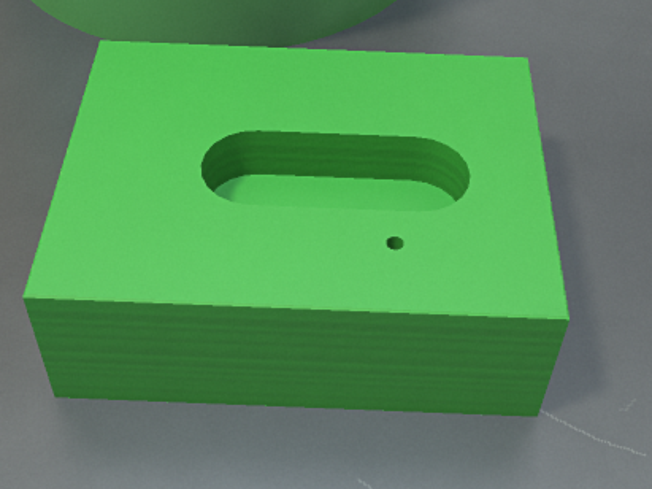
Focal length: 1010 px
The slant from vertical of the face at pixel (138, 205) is 90 deg.
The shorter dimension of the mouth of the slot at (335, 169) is 1.0 in.
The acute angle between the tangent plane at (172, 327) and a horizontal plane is 90 deg.
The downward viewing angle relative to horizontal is 48 deg.
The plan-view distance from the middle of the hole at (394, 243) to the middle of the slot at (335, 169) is 1.1 in.
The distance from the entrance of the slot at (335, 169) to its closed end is 0.6 in.
